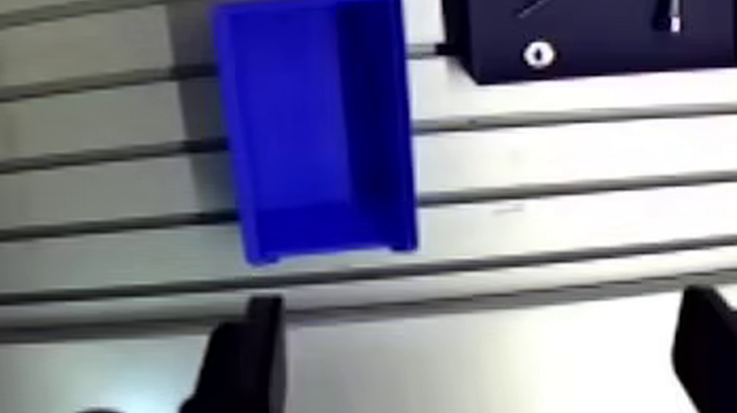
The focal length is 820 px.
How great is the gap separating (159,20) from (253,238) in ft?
0.501

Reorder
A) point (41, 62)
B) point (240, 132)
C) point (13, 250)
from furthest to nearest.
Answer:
point (13, 250) → point (41, 62) → point (240, 132)

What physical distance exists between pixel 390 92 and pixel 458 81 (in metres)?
0.070

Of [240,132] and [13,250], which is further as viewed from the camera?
[13,250]

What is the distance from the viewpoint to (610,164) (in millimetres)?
538

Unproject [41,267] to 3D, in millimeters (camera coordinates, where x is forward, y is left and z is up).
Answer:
(545, 232, -43)

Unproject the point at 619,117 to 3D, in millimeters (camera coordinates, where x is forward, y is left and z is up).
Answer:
(532, -170, 60)

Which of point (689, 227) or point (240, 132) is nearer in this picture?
point (240, 132)

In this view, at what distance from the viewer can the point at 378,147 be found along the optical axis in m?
0.513

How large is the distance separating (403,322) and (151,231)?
184 mm

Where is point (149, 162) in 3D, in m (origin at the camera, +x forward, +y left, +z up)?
(0.523, 0.144, 0.030)

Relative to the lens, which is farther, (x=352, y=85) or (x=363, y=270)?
(x=363, y=270)

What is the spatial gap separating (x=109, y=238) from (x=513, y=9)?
0.309m

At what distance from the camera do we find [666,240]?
559 millimetres

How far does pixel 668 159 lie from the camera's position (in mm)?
539

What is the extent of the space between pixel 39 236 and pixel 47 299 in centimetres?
5.0

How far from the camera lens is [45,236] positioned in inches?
21.27

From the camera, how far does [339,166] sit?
1.733 ft

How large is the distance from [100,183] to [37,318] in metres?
0.121

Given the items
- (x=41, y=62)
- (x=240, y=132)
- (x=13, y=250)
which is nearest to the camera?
(x=240, y=132)

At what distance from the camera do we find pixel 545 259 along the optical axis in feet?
1.854

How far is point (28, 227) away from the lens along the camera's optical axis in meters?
0.542

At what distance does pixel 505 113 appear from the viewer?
0.527 metres
